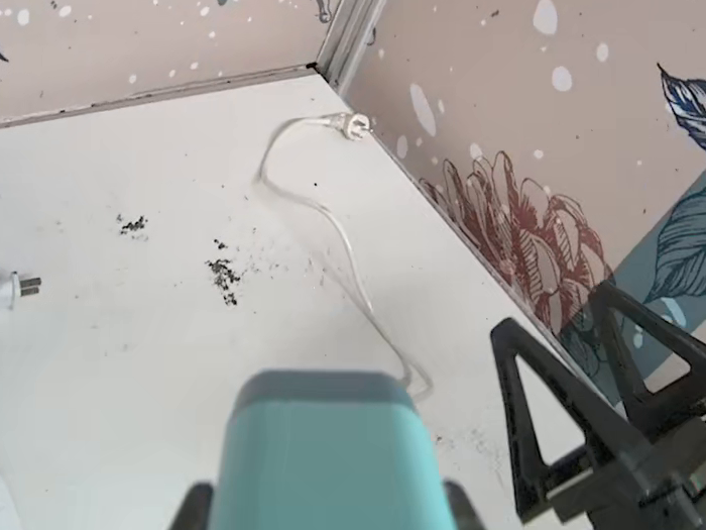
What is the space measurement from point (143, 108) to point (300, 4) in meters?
0.23

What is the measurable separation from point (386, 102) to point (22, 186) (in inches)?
18.37

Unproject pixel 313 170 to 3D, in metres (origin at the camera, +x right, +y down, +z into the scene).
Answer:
(-0.046, -0.101, 0.748)

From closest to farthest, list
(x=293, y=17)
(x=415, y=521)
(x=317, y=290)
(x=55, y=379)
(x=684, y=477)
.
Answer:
1. (x=415, y=521)
2. (x=684, y=477)
3. (x=55, y=379)
4. (x=317, y=290)
5. (x=293, y=17)

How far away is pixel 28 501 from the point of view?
45.2 centimetres

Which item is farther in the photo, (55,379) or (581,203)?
(581,203)

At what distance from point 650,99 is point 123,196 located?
492 millimetres

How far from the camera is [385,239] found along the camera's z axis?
0.73 meters

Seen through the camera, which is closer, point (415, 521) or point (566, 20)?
point (415, 521)

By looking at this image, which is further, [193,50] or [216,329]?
[193,50]

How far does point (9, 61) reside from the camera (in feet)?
1.98

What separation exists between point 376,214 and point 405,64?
205 mm

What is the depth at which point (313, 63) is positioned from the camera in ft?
2.96

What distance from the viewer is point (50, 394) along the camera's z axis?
1.619ft

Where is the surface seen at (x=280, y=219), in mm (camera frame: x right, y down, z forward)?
(-74, -46, 684)

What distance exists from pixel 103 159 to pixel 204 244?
0.13 metres

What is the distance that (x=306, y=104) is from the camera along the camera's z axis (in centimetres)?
81.3

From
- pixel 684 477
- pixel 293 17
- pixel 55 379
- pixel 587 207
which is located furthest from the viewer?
pixel 293 17

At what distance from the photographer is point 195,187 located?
66.2 cm

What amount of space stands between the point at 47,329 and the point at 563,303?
528 mm

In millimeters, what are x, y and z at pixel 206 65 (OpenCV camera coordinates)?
(-175, -222, 771)

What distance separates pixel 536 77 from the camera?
2.299 feet

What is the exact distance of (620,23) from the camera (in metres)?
0.62
